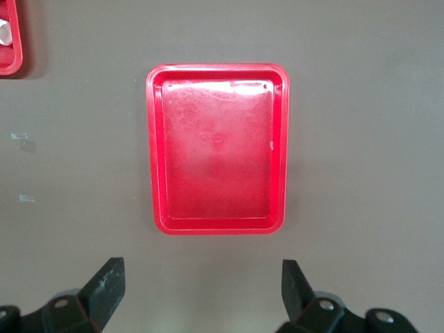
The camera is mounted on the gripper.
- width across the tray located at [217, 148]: 26.6 cm
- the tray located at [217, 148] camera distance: 54.4 cm
